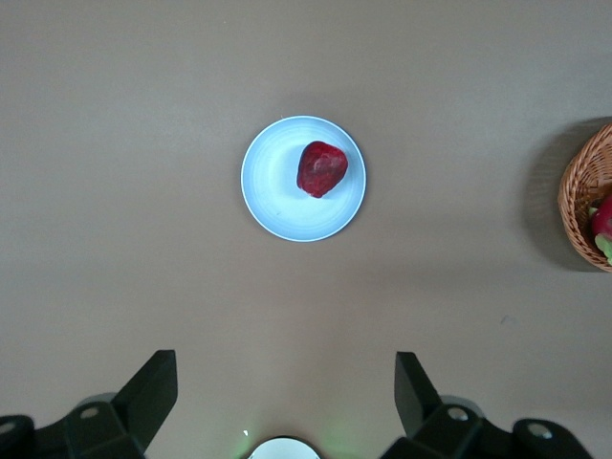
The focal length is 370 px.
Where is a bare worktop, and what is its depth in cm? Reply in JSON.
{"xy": [114, 142], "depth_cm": 61.4}
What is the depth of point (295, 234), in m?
0.614
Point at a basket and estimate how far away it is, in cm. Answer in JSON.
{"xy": [579, 196], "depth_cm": 56.8}
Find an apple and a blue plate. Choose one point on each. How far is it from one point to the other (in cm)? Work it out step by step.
Apple: pixel (321, 168), depth ≈ 51.9 cm
Blue plate: pixel (278, 196), depth ≈ 61.7 cm
Gap in the image plane ≈ 7.4 cm
Depth gap = 61.7 − 51.9 = 9.8 cm
Total distance = √(gap in the image plane² + depth gap²) = √(7.4² + 9.8²) = 12.3 cm
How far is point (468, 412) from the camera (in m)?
0.104
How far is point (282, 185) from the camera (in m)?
0.614
